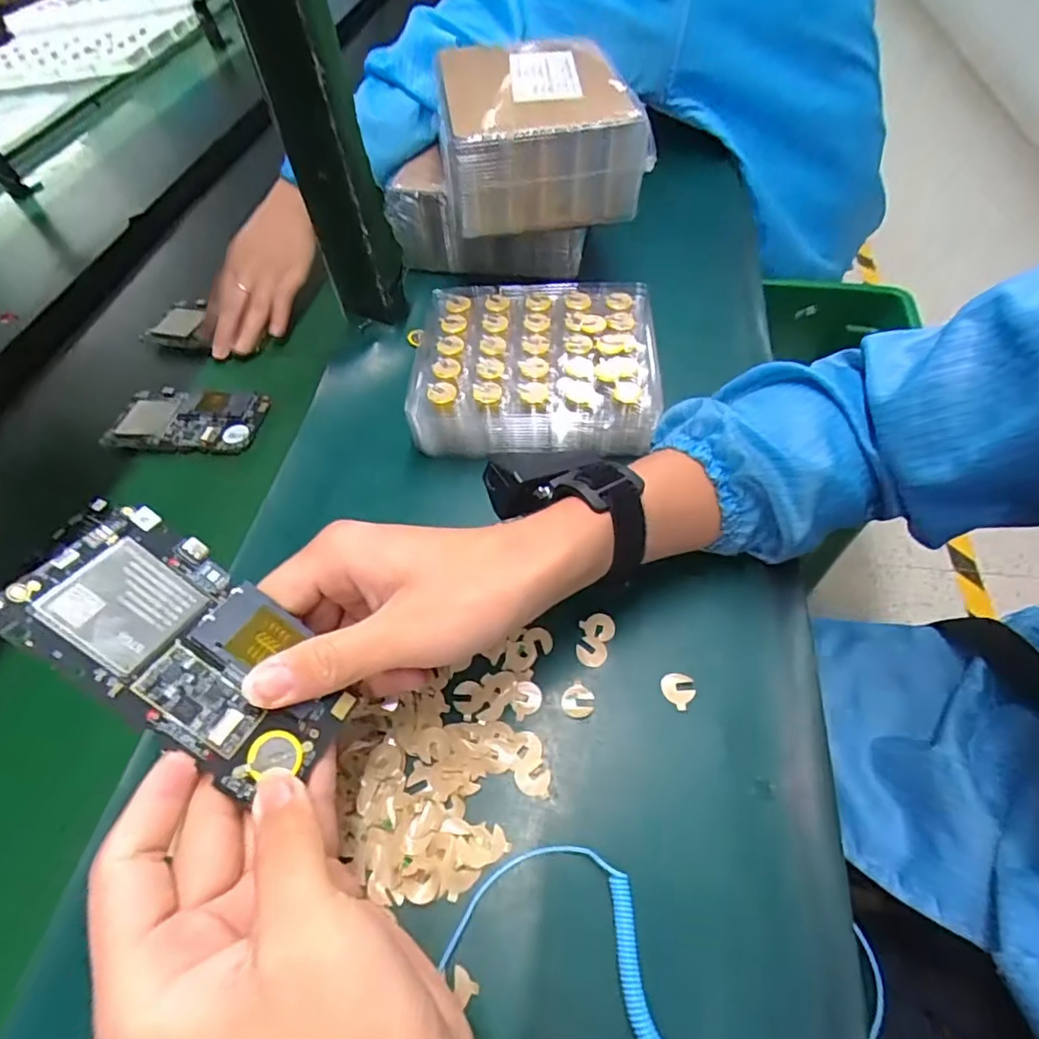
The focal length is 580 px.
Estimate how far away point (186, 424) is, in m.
0.465
